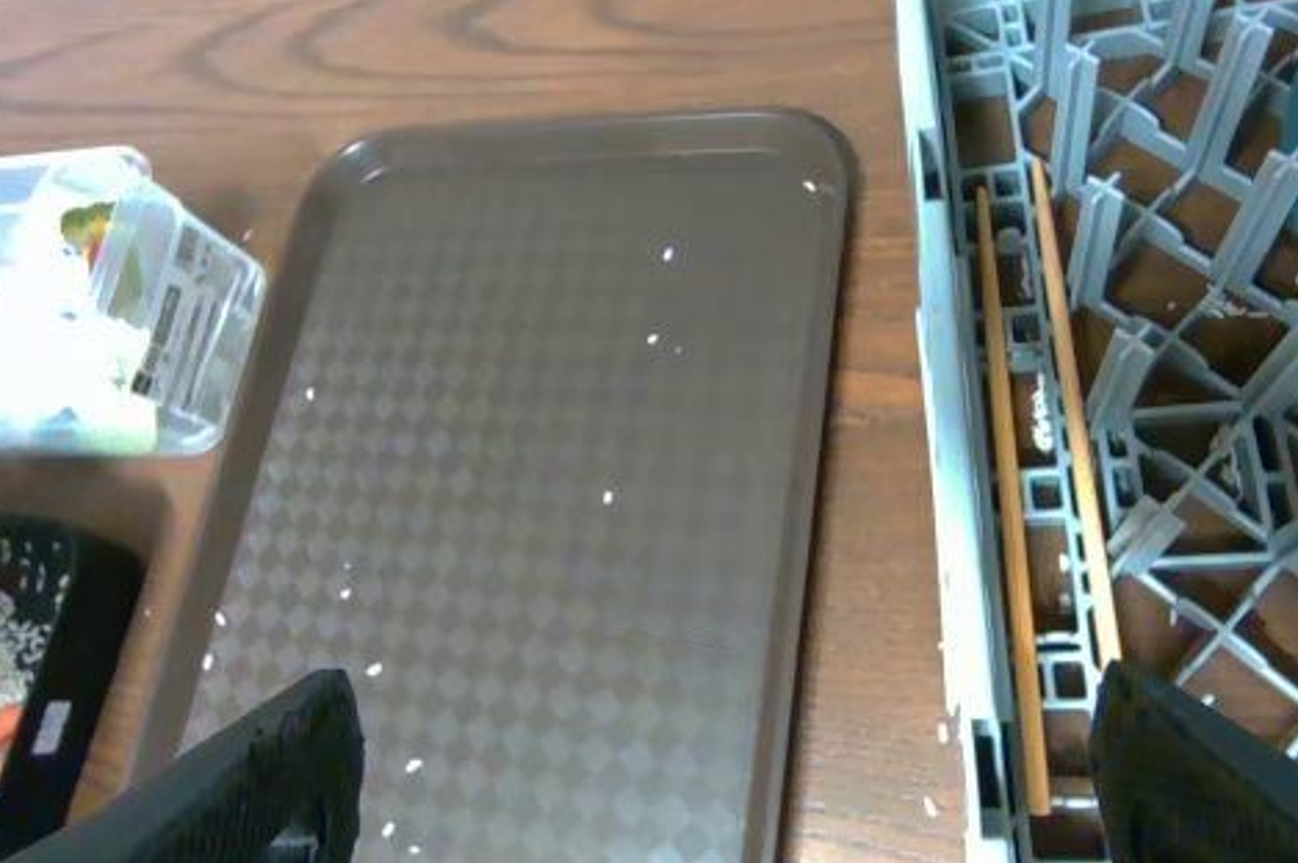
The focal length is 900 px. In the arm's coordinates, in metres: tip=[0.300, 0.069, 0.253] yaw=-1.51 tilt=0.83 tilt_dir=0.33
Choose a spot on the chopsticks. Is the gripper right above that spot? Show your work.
Chopsticks: at (1086, 477)
Going straight down, the gripper lands at: (926, 753)
Gap right in the image ≈ 0.065 m
Gap up in the image ≈ 0.095 m
Image right, in the arm's axes = (cos(yaw), sin(yaw)) = (cos(-1.51), sin(-1.51)) = (0.061, -0.998)
Image up, in the arm's axes = (-sin(yaw), cos(yaw)) = (0.998, 0.061)
Move = gap right · image right + gap up · image up = 0.065 · (0.061, -0.998) + 0.095 · (0.998, 0.061) = (0.099, -0.059) m
New position = tip + move = (0.300, 0.069) + (0.099, -0.059) = (0.399, 0.010) m
Distance to move = √(0.099² + (-0.059)²) = 0.115 m
Lined up (within 0.02 m)? 0.115 ≥ 0.02, so no
